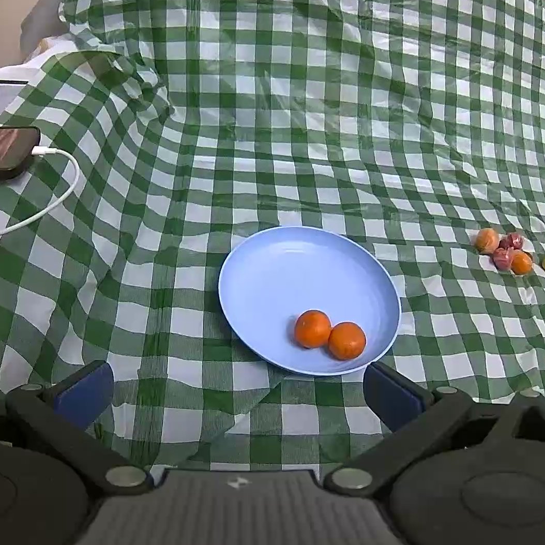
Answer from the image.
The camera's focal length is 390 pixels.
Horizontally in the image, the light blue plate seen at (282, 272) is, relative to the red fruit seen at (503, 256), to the left.
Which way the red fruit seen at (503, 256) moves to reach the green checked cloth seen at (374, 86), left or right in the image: left.
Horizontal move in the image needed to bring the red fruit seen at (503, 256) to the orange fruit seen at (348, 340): left.
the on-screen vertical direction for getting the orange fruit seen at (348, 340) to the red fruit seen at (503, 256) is up
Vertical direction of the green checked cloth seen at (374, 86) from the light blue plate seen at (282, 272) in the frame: up
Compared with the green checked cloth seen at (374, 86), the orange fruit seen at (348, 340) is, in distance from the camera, closer.
